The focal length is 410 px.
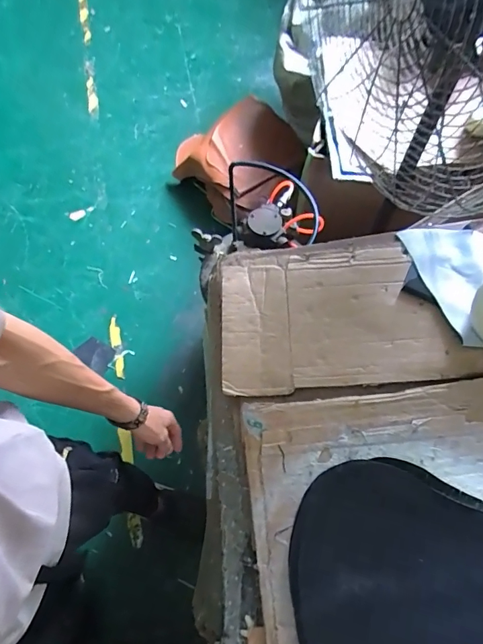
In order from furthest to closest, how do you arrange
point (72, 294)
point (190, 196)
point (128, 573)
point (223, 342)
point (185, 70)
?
point (185, 70) > point (190, 196) > point (72, 294) > point (128, 573) > point (223, 342)

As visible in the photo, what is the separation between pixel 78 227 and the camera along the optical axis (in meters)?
1.782

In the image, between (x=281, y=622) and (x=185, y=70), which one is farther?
(x=185, y=70)

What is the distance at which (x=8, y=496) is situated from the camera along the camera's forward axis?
38.6cm

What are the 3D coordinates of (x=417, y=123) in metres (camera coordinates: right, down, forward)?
(0.346, -0.380, 0.841)

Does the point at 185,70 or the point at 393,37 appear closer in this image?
the point at 393,37

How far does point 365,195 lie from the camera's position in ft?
3.966

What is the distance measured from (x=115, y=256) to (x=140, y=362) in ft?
1.561

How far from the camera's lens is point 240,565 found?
596 millimetres

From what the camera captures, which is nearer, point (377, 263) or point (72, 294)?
point (377, 263)

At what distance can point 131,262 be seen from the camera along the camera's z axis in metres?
1.712

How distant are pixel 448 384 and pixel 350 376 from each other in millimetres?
154

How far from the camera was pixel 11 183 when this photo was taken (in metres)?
1.906

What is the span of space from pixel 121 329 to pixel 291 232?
778 millimetres

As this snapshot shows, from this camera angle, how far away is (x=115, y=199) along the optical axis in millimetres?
1852

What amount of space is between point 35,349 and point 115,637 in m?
1.132

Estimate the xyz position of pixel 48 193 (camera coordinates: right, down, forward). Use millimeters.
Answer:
(-820, -530, 1869)

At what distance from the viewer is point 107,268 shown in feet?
5.548

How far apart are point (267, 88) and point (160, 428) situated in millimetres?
1792

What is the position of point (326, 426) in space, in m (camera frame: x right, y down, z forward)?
(0.135, 0.166, 0.626)

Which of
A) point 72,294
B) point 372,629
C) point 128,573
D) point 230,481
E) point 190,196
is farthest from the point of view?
point 190,196

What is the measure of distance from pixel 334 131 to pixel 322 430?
2.589 ft

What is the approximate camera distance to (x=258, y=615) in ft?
1.814
